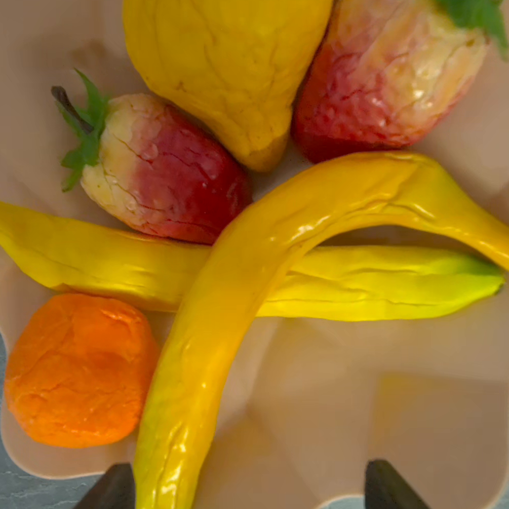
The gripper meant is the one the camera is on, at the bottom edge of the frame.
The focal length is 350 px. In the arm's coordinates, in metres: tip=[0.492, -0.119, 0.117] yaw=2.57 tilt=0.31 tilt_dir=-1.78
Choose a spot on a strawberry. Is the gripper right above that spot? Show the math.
Strawberry: pixel (402, 52)
Spot straight below the gripper: (257, 362)
Offset right in the picture ≈ 0.045 m
Offset up in the picture ≈ 0.111 m
Picture right, in the arm's axes = (cos(yaw), sin(yaw)) = (cos(2.57), sin(2.57)) = (-0.841, 0.541)
Picture up, in the arm's axes = (-sin(yaw), cos(yaw)) = (-0.541, -0.841)
Move = offset right × picture right + offset up × picture up = 0.045 × (-0.841, 0.541) + 0.111 × (-0.541, -0.841) = (-0.098, -0.069) m
Target = tip + move = (0.492, -0.119) + (-0.098, -0.069) = (0.394, -0.188) m
Distance to move = √((-0.098)² + (-0.069)²) = 0.120 m
Lined up (within 0.02 m)? 0.120 ≥ 0.02, so no
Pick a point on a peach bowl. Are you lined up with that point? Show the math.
Peach bowl: pixel (340, 393)
Spot straight below the gripper: (257, 362)
Offset right in the picture ≈ 0.040 m
Offset up in the picture ≈ -0.007 m
Picture right, in the arm's axes = (cos(yaw), sin(yaw)) = (cos(2.57), sin(2.57)) = (-0.841, 0.541)
Picture up, in the arm's axes = (-sin(yaw), cos(yaw)) = (-0.541, -0.841)
Move = offset right × picture right + offset up × picture up = 0.040 × (-0.841, 0.541) + (-0.007) × (-0.541, -0.841) = (-0.030, 0.028) m
Target = tip + move = (0.492, -0.119) + (-0.030, 0.028) = (0.462, -0.091) m
Distance to move = √((-0.030)² + 0.028²) = 0.041 m
Lined up (within 0.02 m)? 0.041 ≥ 0.02, so no
